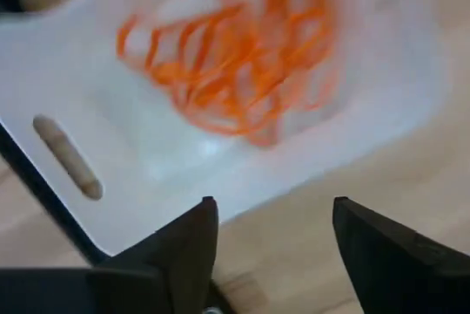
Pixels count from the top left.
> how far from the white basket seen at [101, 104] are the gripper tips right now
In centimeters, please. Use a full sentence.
The gap between the jaw tips and the white basket is about 17.2 cm.
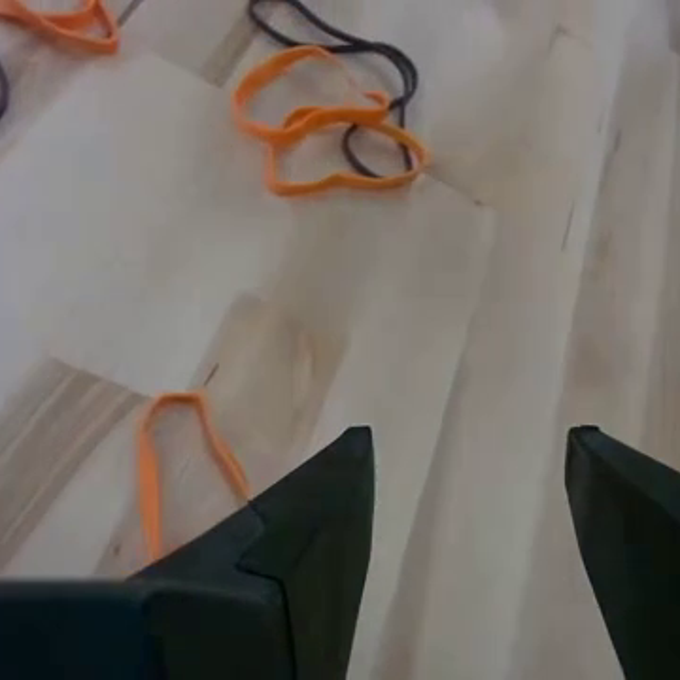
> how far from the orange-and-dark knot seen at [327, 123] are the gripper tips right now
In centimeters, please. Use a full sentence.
The gap between the jaw tips and the orange-and-dark knot seen at [327, 123] is about 19.5 cm.
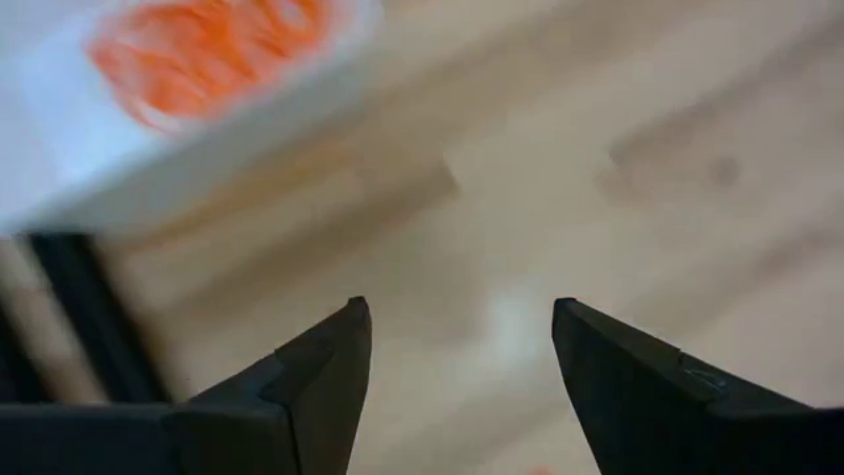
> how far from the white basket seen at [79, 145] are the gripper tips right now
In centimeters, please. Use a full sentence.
The gap between the jaw tips and the white basket seen at [79, 145] is about 26.2 cm.
